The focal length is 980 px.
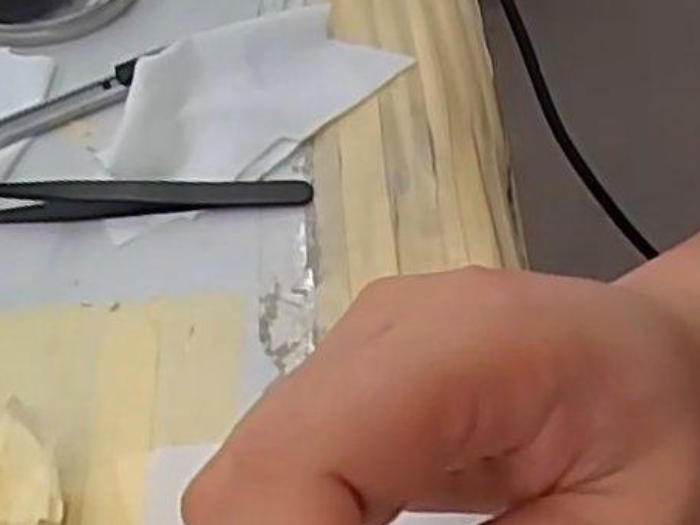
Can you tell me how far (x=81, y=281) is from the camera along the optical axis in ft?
0.960

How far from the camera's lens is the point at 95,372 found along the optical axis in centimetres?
26.9

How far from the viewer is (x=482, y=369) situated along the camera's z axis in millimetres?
140

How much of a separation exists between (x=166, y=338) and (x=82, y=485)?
0.048m

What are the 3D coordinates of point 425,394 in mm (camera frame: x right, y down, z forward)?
(10, 18, 135)

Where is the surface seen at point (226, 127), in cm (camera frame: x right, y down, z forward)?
(-4.1, -4.5, 32.5)

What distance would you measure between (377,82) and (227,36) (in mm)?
56

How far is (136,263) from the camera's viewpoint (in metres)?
0.297

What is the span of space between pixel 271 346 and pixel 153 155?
8.0 centimetres

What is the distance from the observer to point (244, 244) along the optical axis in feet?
0.987

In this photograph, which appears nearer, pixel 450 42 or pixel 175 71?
pixel 175 71

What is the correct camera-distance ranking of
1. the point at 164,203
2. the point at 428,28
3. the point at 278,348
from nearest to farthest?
the point at 278,348 < the point at 164,203 < the point at 428,28

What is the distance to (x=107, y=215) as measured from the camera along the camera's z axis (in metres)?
0.308

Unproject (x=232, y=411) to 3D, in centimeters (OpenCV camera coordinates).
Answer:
(-3.1, 4.0, 26.2)

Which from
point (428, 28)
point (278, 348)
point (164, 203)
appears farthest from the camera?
point (428, 28)

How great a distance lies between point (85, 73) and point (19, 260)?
88 millimetres

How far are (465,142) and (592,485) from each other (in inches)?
7.27

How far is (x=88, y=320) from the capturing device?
0.931ft

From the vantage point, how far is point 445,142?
1.054ft

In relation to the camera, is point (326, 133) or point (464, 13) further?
point (464, 13)

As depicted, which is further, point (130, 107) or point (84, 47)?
point (84, 47)

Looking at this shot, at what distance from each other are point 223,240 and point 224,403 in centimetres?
6.0

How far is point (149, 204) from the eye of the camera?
307 mm
